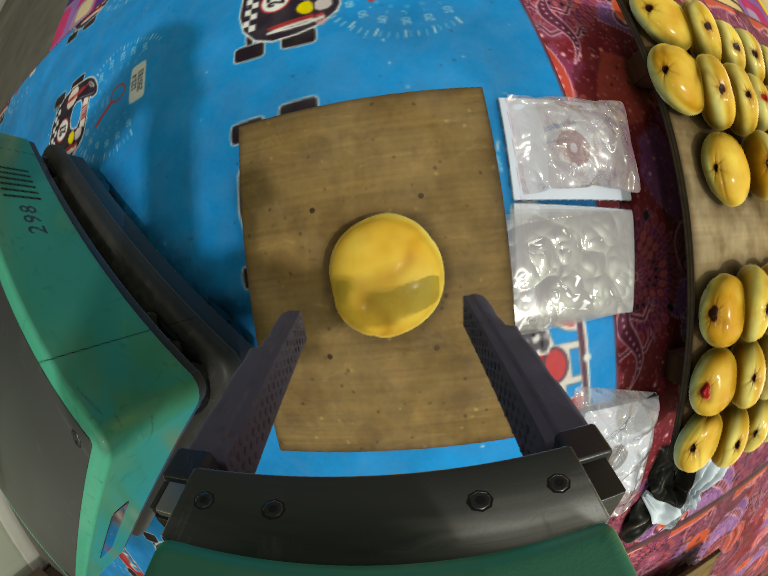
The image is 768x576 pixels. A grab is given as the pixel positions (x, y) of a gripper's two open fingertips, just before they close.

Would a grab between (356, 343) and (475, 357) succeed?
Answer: No

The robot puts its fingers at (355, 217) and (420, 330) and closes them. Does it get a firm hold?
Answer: Yes

